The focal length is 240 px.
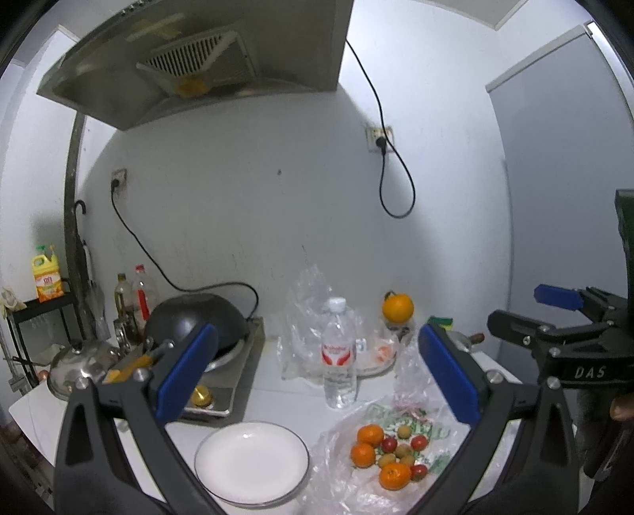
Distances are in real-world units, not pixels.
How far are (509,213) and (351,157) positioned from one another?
2.275ft

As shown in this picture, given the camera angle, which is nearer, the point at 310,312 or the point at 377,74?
the point at 310,312

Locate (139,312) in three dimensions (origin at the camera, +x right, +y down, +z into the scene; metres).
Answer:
(-0.579, 0.185, 0.631)

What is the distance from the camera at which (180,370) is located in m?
0.07

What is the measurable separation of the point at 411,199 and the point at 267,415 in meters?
0.73

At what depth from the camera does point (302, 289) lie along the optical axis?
58.2cm

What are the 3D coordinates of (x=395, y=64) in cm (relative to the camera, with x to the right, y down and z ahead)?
(31.1, -74.2, 68.4)

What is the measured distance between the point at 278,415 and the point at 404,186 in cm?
73.5

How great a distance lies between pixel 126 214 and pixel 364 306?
3.130ft

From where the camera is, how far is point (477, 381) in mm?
63

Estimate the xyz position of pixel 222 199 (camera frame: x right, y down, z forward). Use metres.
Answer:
(-0.299, -0.185, 0.733)

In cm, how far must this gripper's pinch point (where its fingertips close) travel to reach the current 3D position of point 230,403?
34.7

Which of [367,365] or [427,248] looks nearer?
[367,365]

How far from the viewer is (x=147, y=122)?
69.2 cm

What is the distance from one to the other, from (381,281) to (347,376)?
1.354ft

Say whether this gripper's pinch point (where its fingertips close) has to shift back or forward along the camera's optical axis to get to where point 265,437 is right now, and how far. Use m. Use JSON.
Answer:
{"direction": "forward", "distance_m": 0.192}

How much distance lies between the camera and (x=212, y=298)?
605 millimetres

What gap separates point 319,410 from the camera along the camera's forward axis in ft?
1.37

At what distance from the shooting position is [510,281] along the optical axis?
0.78m

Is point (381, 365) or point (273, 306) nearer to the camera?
point (381, 365)

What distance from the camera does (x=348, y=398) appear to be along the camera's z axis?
420mm

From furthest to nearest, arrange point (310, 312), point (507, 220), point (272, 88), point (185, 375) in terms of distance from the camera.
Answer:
point (507, 220), point (272, 88), point (310, 312), point (185, 375)

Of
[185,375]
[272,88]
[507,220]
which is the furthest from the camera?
[507,220]

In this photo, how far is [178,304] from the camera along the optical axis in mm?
535

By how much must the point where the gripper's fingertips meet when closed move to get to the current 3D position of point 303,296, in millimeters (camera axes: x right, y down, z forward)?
(-28, 64, 451)

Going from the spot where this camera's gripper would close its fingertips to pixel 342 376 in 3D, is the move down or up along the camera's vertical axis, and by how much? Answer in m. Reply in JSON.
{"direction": "down", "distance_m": 0.187}

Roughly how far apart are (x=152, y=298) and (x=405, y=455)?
0.80 meters
